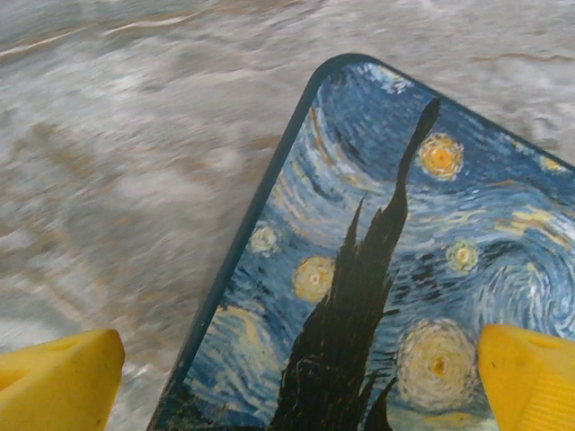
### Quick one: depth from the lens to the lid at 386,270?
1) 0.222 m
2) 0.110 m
2) 0.110 m

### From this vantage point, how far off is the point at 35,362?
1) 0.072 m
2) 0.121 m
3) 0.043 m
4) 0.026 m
1) 0.072 m

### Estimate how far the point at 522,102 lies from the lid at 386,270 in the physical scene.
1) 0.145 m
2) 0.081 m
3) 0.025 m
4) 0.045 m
1) 0.145 m

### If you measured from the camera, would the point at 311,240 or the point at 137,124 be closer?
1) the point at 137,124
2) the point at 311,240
2) the point at 311,240

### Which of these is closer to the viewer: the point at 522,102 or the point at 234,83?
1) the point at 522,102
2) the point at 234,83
2) the point at 234,83

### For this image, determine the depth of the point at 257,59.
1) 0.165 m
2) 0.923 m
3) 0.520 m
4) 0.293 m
1) 0.165 m

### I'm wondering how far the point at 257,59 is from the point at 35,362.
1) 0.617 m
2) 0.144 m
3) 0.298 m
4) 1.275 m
2) 0.144 m

